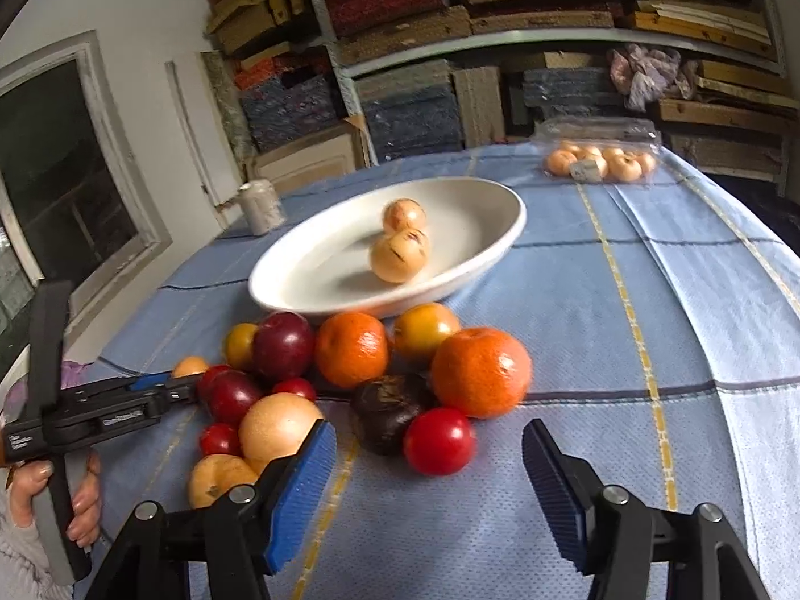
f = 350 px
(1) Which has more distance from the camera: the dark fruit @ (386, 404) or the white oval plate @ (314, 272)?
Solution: the white oval plate
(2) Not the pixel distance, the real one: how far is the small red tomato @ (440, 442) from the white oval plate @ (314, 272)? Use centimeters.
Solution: 25.0 centimeters
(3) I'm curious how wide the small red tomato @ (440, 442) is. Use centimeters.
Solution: 3.1 centimeters
